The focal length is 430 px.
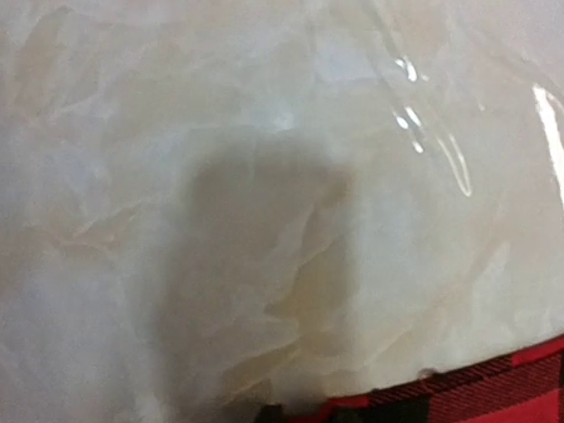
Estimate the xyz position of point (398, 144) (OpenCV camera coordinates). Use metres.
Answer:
(0.027, -0.016, 0.097)

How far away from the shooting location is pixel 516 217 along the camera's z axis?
0.317ft

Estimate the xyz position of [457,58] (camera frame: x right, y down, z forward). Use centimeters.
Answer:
(4.4, -3.9, 9.7)

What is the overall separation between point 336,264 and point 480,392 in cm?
5.1

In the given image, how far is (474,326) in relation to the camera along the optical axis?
0.317 ft

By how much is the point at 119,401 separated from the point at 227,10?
0.102 meters

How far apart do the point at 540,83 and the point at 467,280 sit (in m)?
0.057

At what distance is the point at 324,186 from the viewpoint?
0.097 meters

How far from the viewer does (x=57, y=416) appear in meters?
0.097

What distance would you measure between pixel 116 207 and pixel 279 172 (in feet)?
0.132

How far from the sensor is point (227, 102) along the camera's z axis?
98mm

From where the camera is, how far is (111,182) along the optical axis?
98 millimetres

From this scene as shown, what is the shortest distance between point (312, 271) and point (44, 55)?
9.0 cm

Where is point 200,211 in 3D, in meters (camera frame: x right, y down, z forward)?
(-0.019, 0.000, 0.097)

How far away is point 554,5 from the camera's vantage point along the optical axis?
9.7 cm

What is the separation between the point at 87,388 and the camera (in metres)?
0.097

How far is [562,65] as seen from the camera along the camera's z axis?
0.318ft

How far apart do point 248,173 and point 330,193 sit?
0.020 meters
